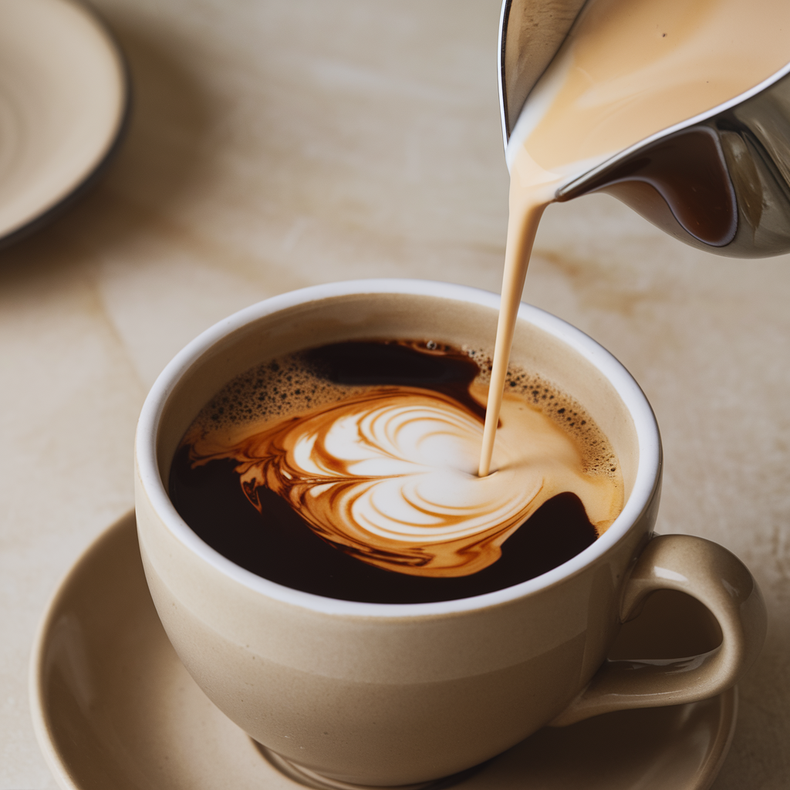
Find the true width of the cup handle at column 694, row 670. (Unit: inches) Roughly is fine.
1
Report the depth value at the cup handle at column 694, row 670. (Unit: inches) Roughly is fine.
10
